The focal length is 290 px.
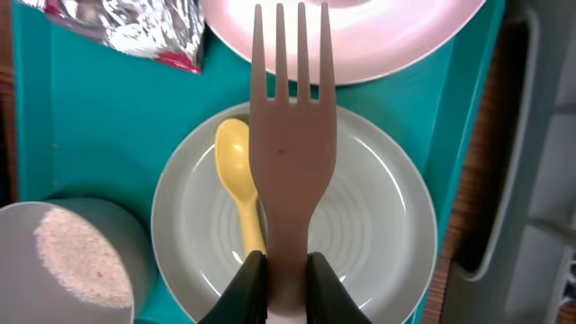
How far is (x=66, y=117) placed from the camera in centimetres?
21.8

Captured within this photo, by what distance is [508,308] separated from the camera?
153mm

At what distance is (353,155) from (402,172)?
0.03 m

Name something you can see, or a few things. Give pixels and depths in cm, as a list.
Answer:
- white fork (292, 135): 8.9 cm
- pale grey-green plate (378, 234): 20.0 cm
- yellow spoon (236, 171): 18.9 cm

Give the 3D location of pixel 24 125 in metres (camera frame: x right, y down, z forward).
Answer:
(-0.191, -0.026, 0.212)

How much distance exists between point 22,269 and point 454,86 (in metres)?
0.32

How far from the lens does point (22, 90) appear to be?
0.21m

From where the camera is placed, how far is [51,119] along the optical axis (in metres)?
0.22

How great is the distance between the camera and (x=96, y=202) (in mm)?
213

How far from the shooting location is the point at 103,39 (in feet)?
0.58

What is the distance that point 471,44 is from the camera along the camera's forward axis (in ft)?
0.56

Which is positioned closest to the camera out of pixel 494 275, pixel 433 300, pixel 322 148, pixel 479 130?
pixel 322 148

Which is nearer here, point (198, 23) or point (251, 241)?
point (198, 23)

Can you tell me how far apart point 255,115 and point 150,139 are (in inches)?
6.00

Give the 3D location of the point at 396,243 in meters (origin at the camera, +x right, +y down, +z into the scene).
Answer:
(0.076, 0.056, 0.198)

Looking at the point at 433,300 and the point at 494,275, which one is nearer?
the point at 494,275

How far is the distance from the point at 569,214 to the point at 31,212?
12.41 inches

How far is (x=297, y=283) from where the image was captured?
0.09 metres
